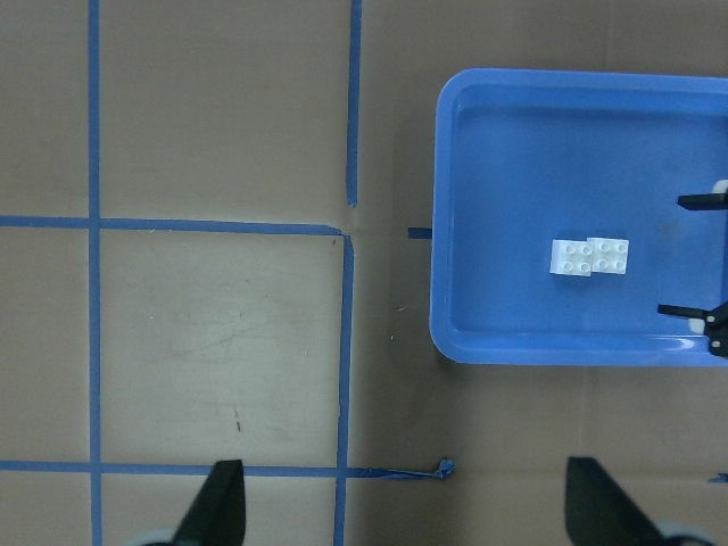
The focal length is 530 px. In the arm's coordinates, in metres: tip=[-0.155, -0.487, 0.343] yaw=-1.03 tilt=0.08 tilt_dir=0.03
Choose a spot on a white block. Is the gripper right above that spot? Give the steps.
White block: pixel (570, 256)
Going straight down, the gripper lands at: (368, 319)
Error right in the picture ≈ 0.189 m
Error up in the picture ≈ 0.059 m
Picture right, in the arm's axes = (cos(yaw), sin(yaw)) = (cos(-1.03), sin(-1.03)) = (0.515, -0.857)
Picture up, in the arm's axes = (-sin(yaw), cos(yaw)) = (0.857, 0.515)
Move = error right × picture right + error up × picture up = 0.189 × (0.515, -0.857) + 0.059 × (0.857, 0.515) = (0.148, -0.132) m
New position = tip + move = (-0.155, -0.487) + (0.148, -0.132) = (-0.007, -0.619) m
Distance to move = √(0.148² + (-0.132)²) = 0.198 m
Lined up (within 0.02 m)? 0.198 ≥ 0.02, so no
